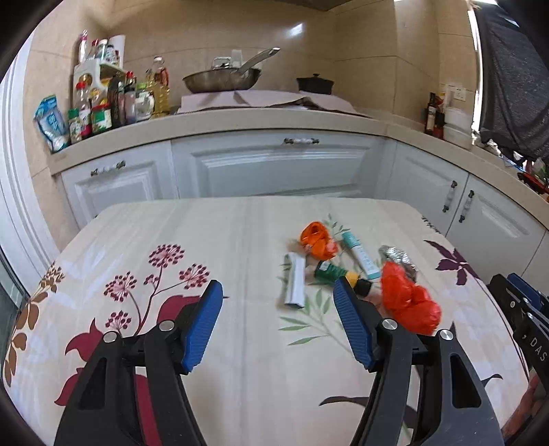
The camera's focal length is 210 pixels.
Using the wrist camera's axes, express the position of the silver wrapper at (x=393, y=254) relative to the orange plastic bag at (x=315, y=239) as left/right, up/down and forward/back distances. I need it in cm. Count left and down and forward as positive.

-12.1, 2.4, 0.1

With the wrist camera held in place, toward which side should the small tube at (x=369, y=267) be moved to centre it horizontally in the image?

left

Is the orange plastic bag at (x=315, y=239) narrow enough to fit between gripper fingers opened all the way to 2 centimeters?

no

